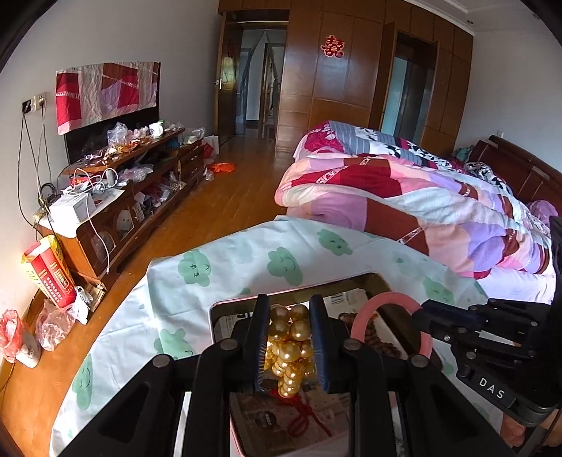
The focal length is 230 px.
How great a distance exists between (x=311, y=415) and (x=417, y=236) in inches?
19.09

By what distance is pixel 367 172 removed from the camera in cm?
75.7

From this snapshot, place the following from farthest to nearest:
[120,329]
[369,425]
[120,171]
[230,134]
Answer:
[230,134], [120,171], [120,329], [369,425]

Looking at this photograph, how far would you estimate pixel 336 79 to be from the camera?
229.3 cm

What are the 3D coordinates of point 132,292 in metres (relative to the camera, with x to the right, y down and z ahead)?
(-0.185, 0.076, 0.227)

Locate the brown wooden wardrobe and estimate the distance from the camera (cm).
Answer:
(340, 82), 230.7 cm

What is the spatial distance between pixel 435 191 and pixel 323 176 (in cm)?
41.1

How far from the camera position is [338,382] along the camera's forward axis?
59mm

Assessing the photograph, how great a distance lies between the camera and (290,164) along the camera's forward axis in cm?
257.9

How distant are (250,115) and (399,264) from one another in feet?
15.522

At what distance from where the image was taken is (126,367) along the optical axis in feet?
0.494

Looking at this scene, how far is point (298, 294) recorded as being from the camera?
0.745ft

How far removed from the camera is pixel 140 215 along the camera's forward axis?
1.140 metres

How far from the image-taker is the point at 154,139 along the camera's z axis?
1108mm

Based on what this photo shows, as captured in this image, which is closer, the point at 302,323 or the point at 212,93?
the point at 302,323

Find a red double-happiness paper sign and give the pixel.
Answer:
(332, 47)

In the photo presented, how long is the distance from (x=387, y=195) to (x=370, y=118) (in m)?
2.380

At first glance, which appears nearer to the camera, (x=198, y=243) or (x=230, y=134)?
(x=198, y=243)

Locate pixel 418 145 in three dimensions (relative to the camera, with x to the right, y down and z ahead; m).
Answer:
(1.828, -1.156, 2.472)
